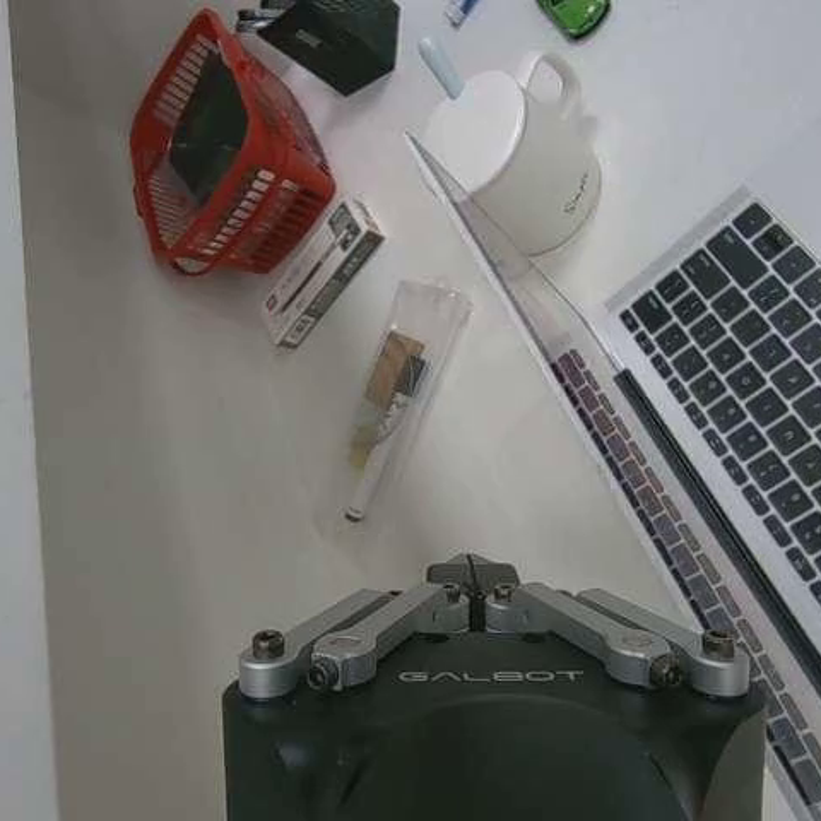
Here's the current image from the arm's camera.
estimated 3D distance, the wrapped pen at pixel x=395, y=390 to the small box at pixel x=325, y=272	0.151 metres
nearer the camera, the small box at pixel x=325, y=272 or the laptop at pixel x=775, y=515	the laptop
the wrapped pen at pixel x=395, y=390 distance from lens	0.539 metres
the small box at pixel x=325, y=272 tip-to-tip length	0.152 metres
